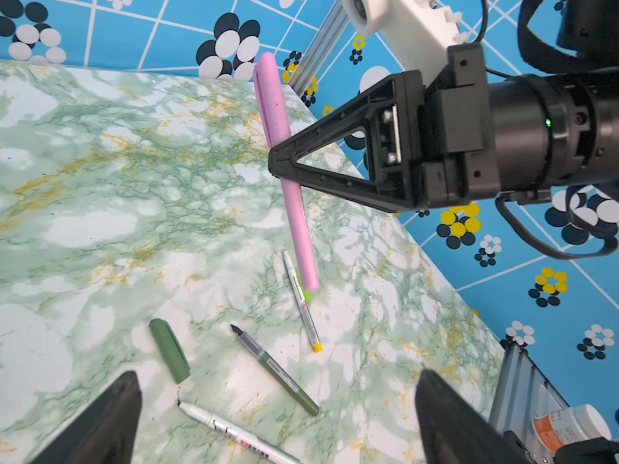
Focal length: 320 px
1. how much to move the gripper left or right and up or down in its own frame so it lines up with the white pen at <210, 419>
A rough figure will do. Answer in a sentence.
The sideways and vertical offset from the gripper's axis to the white pen at <210, 419> is 56 millimeters left and 195 millimeters down.
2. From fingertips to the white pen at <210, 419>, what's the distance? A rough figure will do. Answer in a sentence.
Distance from the claw tips to the white pen at <210, 419> is estimated at 230 millimeters.
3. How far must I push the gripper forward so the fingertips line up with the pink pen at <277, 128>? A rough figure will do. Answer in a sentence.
Depth-wise, along the approach, the pink pen at <277, 128> lies in front of the fingers by 129 millimeters.
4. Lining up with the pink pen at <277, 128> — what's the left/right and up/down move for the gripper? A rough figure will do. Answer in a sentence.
To face the pink pen at <277, 128> head-on, the hand should translate 3 millimeters right and 37 millimeters up.
